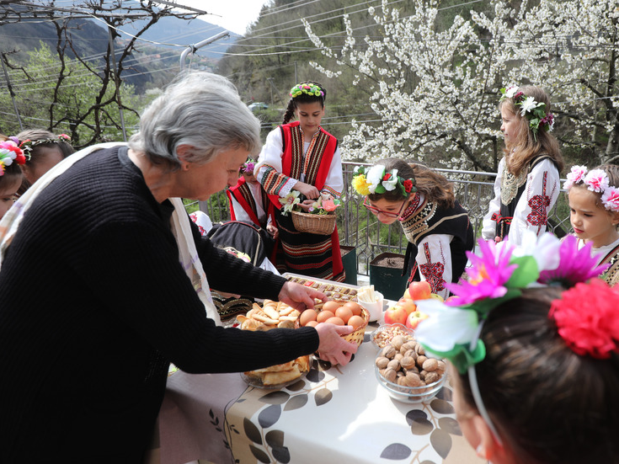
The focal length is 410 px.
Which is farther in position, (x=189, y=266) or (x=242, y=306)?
(x=242, y=306)

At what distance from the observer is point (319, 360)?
1694 millimetres

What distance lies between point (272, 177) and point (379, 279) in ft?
5.20

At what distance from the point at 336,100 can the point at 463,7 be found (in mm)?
5512

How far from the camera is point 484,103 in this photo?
8.92 meters

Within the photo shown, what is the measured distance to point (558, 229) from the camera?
4998 mm

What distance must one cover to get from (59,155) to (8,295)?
1722 millimetres

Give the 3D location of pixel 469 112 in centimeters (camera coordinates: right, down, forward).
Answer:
(358, -268, 898)

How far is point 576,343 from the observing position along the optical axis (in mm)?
664

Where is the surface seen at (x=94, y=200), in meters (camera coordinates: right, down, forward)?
(-0.59, -0.09, 1.20)

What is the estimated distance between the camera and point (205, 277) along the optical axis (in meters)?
1.70

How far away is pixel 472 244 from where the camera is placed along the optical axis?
114 inches

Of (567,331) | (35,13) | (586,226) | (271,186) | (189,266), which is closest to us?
(567,331)

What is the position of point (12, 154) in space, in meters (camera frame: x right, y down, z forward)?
(-1.41, -0.37, 2.13)

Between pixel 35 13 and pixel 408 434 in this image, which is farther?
pixel 35 13

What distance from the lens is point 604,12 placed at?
707cm

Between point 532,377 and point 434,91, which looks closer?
point 532,377

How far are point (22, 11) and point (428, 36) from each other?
7.82 m

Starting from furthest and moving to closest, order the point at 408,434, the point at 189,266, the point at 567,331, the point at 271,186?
the point at 271,186
the point at 189,266
the point at 408,434
the point at 567,331

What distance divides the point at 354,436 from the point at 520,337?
2.47 feet

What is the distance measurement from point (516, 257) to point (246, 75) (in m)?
21.2

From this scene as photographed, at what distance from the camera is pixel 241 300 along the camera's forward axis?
86.2 inches

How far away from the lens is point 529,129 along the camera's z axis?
293cm
